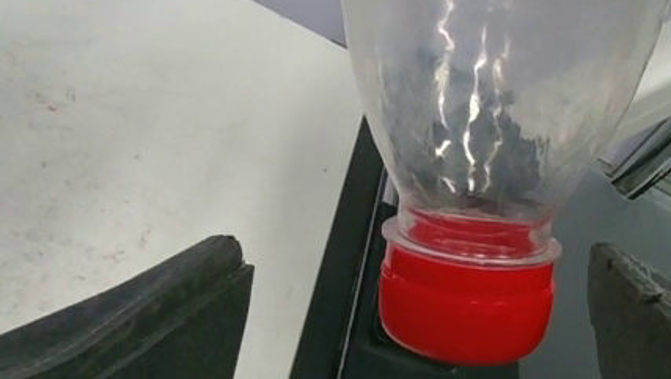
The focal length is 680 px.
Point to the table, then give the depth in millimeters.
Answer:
(10, 103), 498 millimeters

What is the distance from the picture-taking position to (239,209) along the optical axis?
20.37 inches

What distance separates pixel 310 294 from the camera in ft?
1.612

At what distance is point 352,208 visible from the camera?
0.570 meters

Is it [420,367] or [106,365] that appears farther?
[420,367]

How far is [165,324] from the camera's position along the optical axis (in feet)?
0.362

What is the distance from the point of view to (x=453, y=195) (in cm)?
12.3

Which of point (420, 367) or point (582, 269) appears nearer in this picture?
point (420, 367)

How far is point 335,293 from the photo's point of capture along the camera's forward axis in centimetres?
50.5

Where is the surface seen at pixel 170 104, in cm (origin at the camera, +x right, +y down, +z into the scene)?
(-12.8, -6.8, 56.1)

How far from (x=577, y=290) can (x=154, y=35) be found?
0.445 meters

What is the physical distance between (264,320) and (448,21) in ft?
1.223

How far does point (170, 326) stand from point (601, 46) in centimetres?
8.8

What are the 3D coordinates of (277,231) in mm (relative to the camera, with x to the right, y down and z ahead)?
(-41, 31, 519)

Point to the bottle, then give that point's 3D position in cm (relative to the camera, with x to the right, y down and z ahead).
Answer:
[505, 8], at (2.9, -3.1, 11.3)

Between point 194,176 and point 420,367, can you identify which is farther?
point 194,176

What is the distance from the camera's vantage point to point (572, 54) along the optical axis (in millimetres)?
116

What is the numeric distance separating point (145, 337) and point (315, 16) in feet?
2.304

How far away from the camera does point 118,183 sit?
1.610 ft
